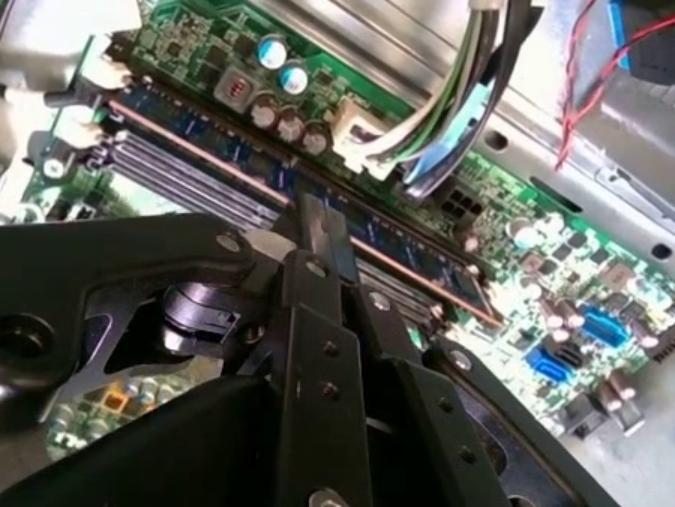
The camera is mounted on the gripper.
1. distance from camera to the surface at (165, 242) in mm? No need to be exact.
100 mm from the camera.
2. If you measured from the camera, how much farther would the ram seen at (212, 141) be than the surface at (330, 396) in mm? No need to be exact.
82 mm, approximately.
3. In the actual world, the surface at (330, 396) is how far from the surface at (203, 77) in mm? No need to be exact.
It's about 130 mm.
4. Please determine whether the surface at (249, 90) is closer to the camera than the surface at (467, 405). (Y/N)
N
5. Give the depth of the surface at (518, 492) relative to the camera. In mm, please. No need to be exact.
It's about 103 mm away.
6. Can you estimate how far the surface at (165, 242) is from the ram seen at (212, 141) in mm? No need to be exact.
Around 72 mm, point to point.
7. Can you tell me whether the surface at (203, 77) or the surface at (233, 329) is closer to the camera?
The surface at (233, 329).
